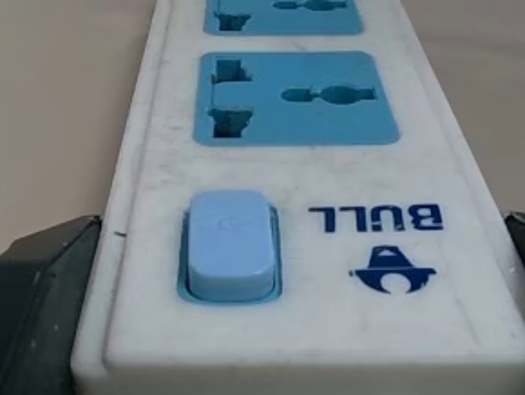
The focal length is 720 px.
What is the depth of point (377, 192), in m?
0.10
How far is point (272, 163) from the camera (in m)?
0.11
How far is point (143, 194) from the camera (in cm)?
10.3
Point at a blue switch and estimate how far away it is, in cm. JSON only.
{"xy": [229, 240], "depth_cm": 8.8}
